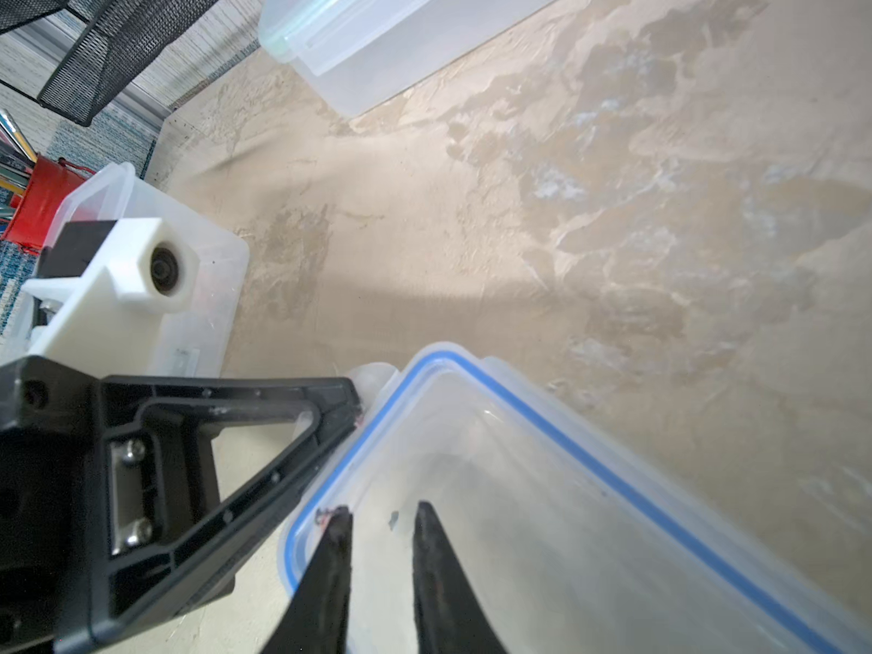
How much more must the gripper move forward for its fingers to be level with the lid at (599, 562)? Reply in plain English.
In the pointing direction, the distance still to close between the jaws and the lid at (599, 562) is 0.5 in.
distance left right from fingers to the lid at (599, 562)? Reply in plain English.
Relative to the jaws, the side-to-side position of the lid at (599, 562) is 2.7 in right.
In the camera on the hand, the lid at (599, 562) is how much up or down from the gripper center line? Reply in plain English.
On the wrist cam picture, the lid at (599, 562) is away from where the fingers aim, vertically, by 1.2 in down.
